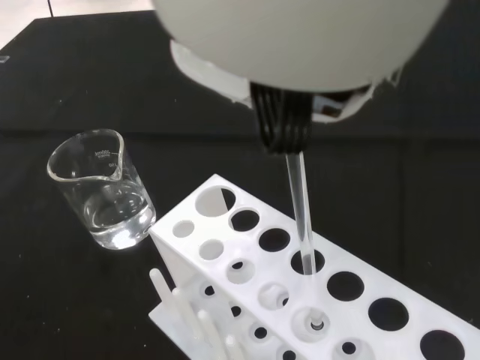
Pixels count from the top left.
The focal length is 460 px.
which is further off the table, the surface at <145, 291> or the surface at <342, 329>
the surface at <342, 329>
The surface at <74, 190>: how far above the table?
~8.5 cm
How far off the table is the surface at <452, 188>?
~0.0 cm
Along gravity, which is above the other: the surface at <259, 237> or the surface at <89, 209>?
the surface at <259, 237>
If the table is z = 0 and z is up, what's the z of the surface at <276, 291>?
~8.4 cm
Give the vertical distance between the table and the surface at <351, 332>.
~9.2 cm
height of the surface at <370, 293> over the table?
~9.2 cm
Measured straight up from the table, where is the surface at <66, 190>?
~8.5 cm
